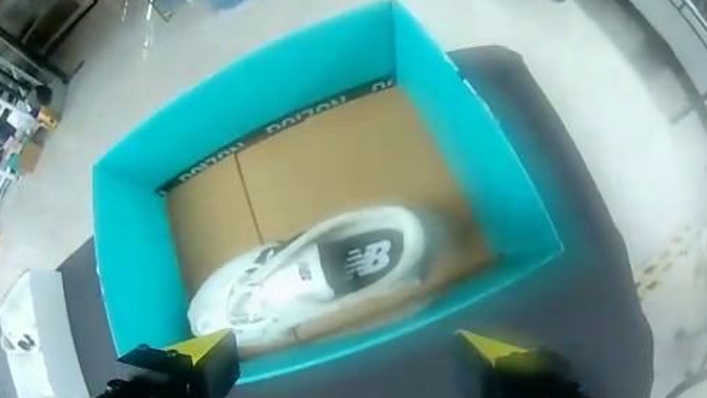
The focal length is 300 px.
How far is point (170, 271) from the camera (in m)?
0.361
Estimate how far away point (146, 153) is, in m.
0.308
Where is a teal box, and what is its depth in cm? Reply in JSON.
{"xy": [375, 43], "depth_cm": 29.7}
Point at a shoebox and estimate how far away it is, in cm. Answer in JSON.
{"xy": [359, 116], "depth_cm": 38.2}
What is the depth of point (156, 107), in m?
1.503
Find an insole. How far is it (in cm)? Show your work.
Pixel: (355, 261)
Edge pixels: (358, 234), (370, 285)
Apparent size = sqrt((370 - 358)^2 + (285 - 234)^2) = 52 px
Actual size: about 5.1 cm
Depth = focal length * actual size / apparent size = 300 * 5.1 / 52 = 29.4 cm
